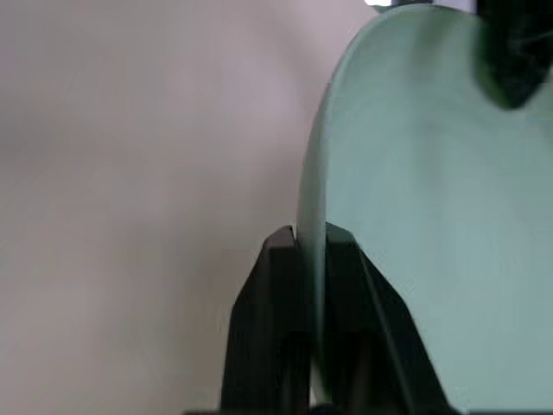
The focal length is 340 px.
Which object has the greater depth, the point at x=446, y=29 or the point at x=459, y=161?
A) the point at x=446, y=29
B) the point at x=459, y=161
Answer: B) the point at x=459, y=161
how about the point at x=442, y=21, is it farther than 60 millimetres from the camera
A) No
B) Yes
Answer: B) Yes
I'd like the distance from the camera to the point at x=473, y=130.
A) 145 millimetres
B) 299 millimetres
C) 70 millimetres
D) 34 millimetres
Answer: A) 145 millimetres
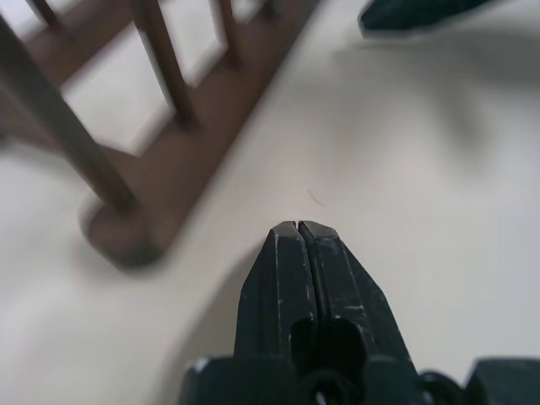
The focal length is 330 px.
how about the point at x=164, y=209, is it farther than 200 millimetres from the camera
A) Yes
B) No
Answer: B) No
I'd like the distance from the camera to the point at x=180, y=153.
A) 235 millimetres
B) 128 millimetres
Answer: B) 128 millimetres
